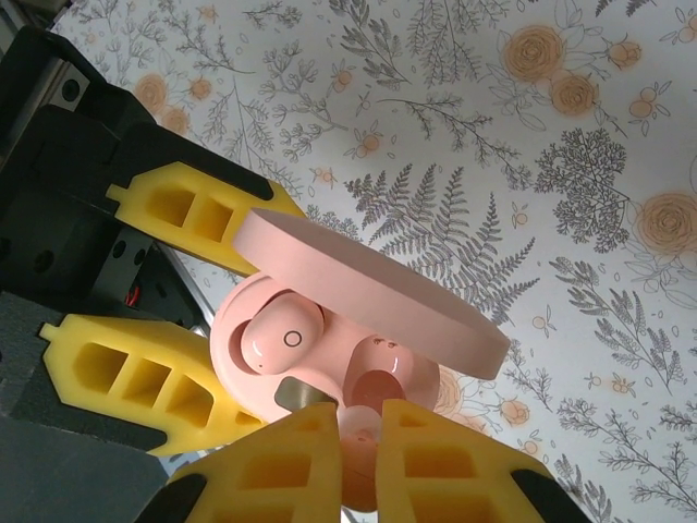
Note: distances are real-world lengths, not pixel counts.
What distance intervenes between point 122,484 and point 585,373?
41.5 cm

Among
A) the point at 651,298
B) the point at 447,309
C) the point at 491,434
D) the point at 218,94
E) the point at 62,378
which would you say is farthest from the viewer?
the point at 218,94

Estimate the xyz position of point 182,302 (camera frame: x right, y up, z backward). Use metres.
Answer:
(-0.148, -0.036, -0.371)

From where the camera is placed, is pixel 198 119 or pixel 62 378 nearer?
pixel 62 378

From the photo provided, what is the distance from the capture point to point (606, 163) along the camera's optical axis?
28.4 centimetres

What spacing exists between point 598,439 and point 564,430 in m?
0.02

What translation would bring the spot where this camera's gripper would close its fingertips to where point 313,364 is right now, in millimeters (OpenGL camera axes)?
(-10, 11, -9)

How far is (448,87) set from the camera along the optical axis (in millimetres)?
315

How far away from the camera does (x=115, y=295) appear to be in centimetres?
15.1

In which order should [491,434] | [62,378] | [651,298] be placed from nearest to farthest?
[62,378]
[651,298]
[491,434]

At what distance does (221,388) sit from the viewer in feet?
0.36

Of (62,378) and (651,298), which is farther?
(651,298)

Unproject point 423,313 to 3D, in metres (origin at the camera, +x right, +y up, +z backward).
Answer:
(0.012, -0.009, -0.070)

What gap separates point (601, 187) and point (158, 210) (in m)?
0.28

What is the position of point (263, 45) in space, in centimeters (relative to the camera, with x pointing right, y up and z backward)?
(-7.6, 18.4, -36.0)

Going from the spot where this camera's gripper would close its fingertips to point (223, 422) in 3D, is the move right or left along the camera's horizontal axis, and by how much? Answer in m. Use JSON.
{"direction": "left", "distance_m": 0.034}

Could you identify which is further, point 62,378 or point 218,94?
point 218,94

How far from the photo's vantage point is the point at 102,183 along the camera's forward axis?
10.1 cm

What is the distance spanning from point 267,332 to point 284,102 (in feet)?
0.98

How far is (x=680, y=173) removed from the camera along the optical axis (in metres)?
0.27

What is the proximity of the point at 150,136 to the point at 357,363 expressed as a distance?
0.247 ft

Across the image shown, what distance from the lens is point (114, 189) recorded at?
10.2 centimetres

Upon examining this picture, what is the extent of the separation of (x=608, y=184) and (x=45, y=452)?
559 mm

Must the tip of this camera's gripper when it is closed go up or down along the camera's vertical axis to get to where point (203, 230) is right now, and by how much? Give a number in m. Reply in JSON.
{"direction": "up", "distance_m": 0.044}

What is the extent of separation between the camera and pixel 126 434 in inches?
4.03

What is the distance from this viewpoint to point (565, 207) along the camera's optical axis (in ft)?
0.95

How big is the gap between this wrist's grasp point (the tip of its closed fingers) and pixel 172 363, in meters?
0.05
